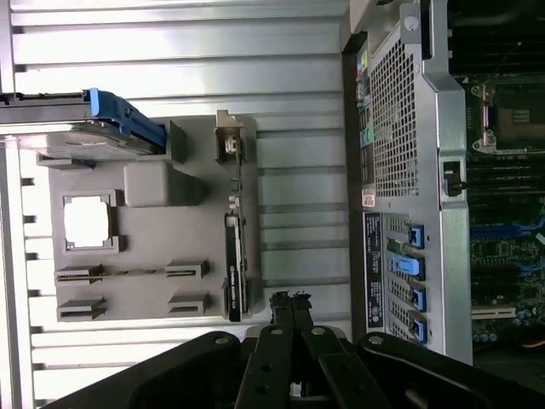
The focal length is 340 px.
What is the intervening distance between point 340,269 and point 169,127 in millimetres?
225

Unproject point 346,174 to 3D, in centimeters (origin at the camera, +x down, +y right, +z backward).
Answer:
(-3.5, 7.6, -34.4)

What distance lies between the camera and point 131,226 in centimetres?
35.1

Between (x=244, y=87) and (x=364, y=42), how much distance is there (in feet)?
0.41

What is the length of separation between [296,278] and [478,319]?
0.19 m

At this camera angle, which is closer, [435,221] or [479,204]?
[435,221]

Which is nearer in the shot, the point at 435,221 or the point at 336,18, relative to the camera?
the point at 435,221

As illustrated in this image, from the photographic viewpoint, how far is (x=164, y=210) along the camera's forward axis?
35.2cm

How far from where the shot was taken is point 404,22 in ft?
0.66

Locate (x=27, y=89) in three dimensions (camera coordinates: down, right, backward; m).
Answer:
(-0.128, -0.262, -0.357)

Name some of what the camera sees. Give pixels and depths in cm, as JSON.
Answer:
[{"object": "gpu", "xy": [233, 268], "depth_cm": 27.9}, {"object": "holder tray", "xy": [162, 247], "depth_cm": 35.2}]

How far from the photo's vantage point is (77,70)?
355 millimetres

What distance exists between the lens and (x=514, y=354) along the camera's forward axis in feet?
1.08

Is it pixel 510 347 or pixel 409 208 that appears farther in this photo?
pixel 510 347

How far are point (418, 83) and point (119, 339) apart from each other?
0.37 meters

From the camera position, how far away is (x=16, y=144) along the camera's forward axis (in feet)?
0.78

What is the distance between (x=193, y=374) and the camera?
8.9 centimetres

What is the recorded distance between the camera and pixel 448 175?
0.19 m
